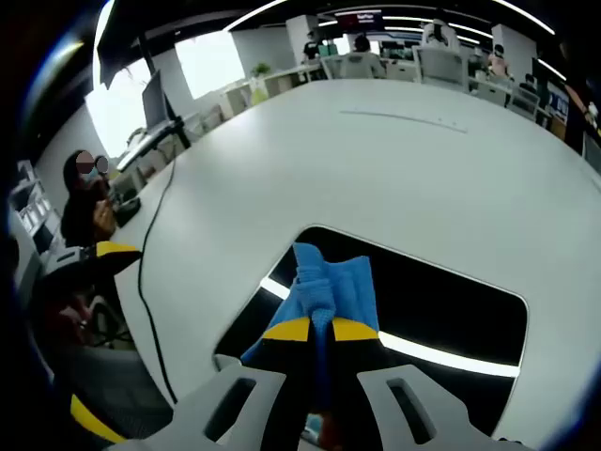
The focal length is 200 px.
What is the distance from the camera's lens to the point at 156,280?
193 millimetres

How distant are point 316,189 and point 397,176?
3.99 inches

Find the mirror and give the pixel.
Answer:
[451,301]

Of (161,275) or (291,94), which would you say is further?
(291,94)

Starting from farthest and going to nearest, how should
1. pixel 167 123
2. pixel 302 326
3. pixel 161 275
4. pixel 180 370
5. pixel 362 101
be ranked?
pixel 167 123, pixel 362 101, pixel 161 275, pixel 180 370, pixel 302 326

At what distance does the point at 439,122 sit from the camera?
310 millimetres

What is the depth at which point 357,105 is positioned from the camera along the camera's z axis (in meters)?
0.430

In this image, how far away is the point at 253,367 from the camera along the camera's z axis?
61mm

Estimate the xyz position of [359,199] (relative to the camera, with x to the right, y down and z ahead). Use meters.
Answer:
(0.053, -0.033, 0.206)

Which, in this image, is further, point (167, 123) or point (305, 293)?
point (167, 123)

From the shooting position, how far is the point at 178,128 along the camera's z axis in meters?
0.640

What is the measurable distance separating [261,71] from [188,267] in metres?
4.330

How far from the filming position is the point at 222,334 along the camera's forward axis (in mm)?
136

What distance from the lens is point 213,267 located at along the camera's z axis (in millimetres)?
188

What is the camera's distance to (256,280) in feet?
0.552

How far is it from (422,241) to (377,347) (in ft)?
0.388

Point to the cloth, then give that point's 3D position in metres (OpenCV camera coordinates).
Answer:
(328,287), at (0.011, 0.034, 0.112)

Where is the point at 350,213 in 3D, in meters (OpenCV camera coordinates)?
(0.041, -0.017, 0.196)

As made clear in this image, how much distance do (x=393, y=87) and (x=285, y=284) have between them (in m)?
0.787
